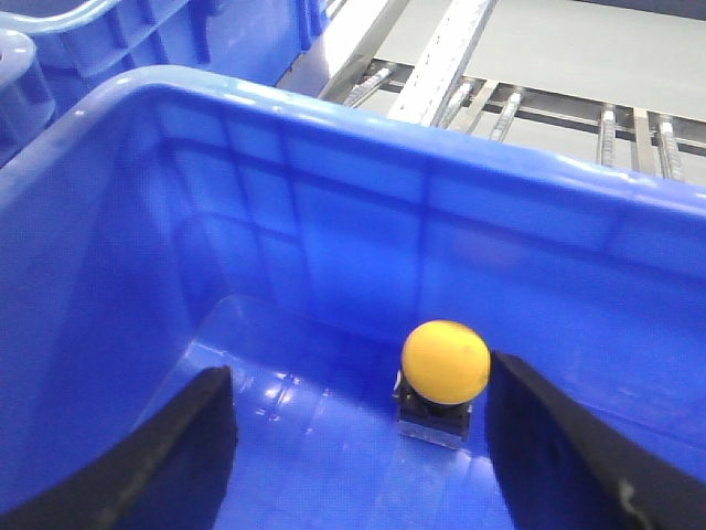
Prompt: How far is the point at [418, 223] located from the point at [288, 378], in m? No need to be exact. Just the number.
Response: 0.14

Prompt: The point at [418, 223] vs the point at [147, 329]: is the first one nearer the camera? Answer yes or no.
Response: yes

Prompt: The point at [362, 267] and the point at [490, 400]: distance, in m? No need to be exact. Just the number.
Response: 0.16

Prompt: From the viewpoint of this shot, is the point at [362, 267] under 0.7 m away? Answer yes or no.
Response: yes

Prompt: What's the camera depth reading for the point at [196, 114], in m? No need to be exact. Just the number.
Response: 0.24

